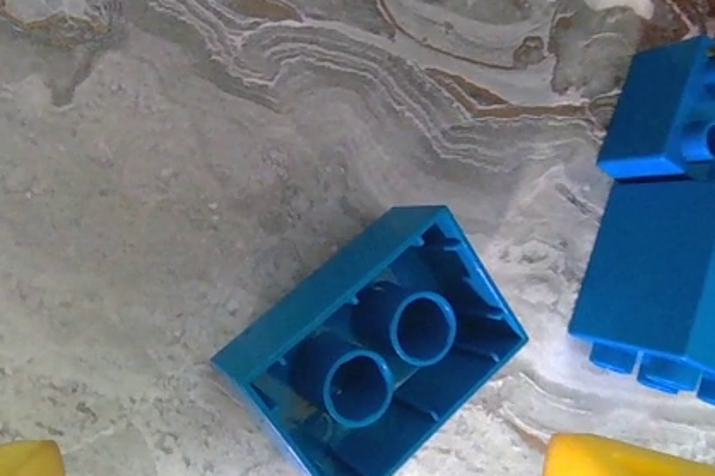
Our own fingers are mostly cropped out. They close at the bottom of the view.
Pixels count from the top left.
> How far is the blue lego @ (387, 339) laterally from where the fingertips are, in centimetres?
1.5 cm to the right
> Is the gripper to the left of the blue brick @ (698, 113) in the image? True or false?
True
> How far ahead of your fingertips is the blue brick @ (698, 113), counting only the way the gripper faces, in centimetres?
Approx. 7.5 cm
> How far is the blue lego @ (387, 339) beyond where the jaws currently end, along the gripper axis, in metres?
Approx. 0.029 m
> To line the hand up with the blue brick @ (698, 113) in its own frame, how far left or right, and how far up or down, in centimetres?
8.8 cm to the right, then 3.0 cm up
